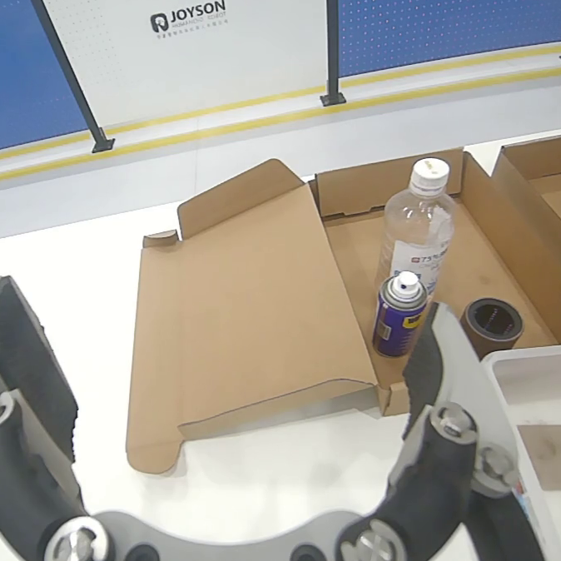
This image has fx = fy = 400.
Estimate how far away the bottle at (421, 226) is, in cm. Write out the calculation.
Real size ≈ 6.5 cm
Edge pixels: (384, 222), (453, 230)
Size in pixels = sqrt((453 - 384)^2 + (230 - 222)^2) = 69 px
Distance from the camera = focal length * real size / size in pixels = 400 * 6.5 / 69 = 37.7 cm
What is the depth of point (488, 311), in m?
0.38
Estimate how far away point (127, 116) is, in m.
2.53
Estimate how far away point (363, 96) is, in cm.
234.6
